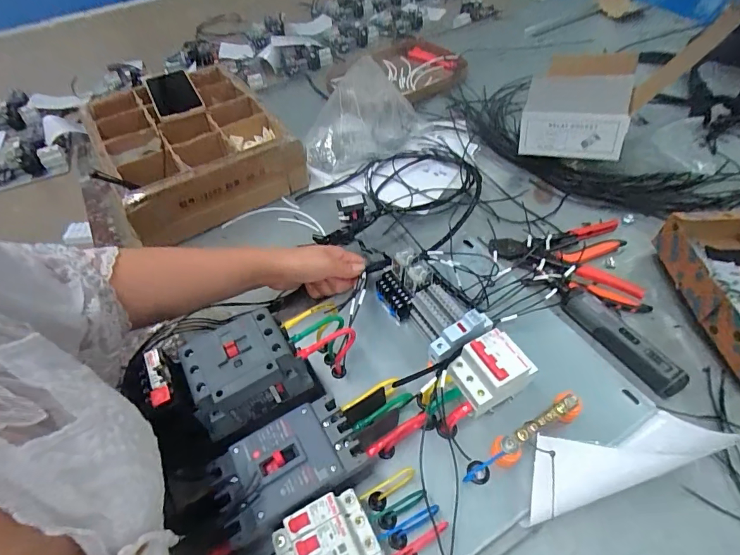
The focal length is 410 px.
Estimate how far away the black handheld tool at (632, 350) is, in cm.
49.1
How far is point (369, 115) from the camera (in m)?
0.703
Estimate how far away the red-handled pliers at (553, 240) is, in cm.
60.2
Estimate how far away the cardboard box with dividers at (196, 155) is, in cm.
71.2
